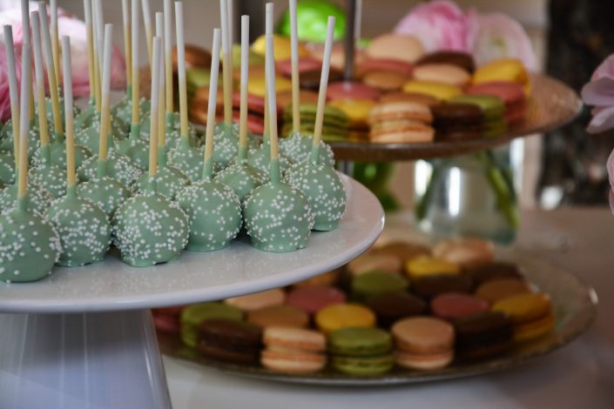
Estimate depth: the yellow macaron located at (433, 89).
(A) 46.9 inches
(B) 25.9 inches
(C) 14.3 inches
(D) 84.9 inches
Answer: A
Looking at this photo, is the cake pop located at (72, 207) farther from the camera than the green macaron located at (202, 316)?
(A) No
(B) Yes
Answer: A
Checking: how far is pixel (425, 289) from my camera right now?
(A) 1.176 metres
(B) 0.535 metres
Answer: A
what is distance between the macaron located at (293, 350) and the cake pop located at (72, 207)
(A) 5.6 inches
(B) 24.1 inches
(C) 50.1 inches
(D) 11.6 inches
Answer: D
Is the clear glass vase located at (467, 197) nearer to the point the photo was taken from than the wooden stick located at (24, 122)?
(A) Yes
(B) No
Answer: B
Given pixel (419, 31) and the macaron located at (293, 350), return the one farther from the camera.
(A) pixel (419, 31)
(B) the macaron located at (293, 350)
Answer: A
